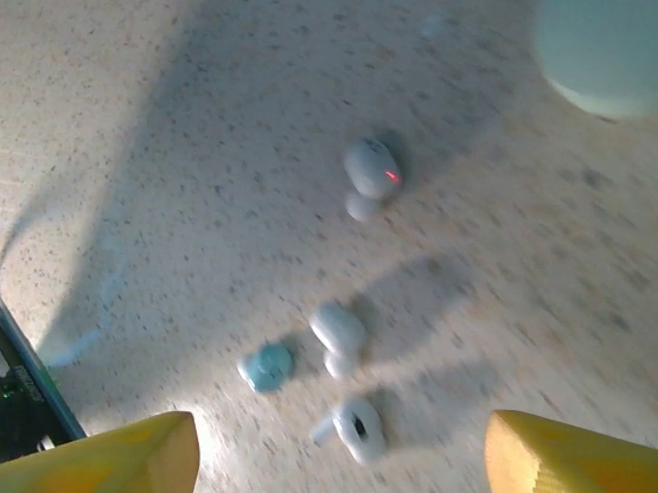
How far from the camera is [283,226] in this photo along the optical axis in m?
0.19

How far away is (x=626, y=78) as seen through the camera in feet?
0.33

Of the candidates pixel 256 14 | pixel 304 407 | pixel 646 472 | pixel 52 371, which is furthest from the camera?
pixel 52 371

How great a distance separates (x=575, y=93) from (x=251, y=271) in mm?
141

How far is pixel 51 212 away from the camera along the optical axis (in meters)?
0.33

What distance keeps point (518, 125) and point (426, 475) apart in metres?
0.12

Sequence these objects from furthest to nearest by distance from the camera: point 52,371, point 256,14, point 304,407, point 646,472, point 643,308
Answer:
point 52,371 > point 256,14 > point 304,407 > point 643,308 > point 646,472

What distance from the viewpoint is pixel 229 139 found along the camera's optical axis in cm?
21.5

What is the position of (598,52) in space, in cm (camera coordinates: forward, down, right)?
(10.2, -4.3, 5.9)

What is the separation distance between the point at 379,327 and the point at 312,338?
3.2 cm

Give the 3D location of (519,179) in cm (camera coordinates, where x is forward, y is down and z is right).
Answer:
(13.6, -2.0, 5.6)

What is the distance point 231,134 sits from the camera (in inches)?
8.45

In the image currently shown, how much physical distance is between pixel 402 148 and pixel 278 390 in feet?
0.36

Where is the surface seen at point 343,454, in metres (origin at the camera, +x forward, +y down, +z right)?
(0.172, 0.079, 0.005)

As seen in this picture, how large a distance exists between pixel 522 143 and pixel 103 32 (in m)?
0.27

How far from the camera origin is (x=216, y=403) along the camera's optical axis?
8.57 inches

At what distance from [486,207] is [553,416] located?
6.3 cm

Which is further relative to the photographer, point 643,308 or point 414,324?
point 414,324

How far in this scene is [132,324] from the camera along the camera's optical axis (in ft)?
0.87

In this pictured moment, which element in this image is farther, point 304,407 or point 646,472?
point 304,407

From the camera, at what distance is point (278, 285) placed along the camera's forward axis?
194 mm

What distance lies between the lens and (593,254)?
0.12 metres
